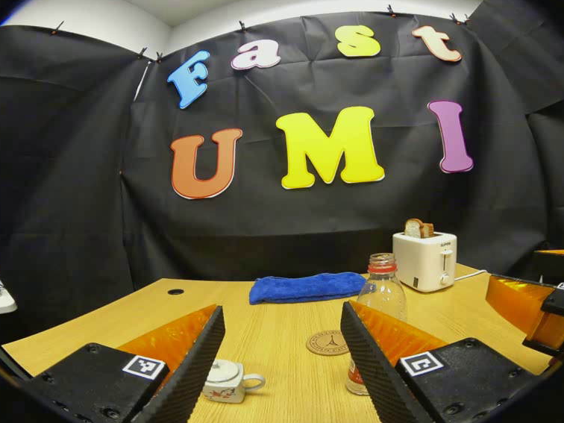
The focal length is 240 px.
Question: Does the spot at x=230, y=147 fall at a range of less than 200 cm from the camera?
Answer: Yes.

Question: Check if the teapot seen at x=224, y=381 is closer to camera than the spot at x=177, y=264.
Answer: Yes.

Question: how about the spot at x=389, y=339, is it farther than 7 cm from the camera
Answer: Yes.

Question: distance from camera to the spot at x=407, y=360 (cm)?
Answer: 6 cm.

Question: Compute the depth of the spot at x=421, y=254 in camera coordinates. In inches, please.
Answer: 20 in.

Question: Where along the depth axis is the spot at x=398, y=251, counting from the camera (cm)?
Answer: 62 cm.

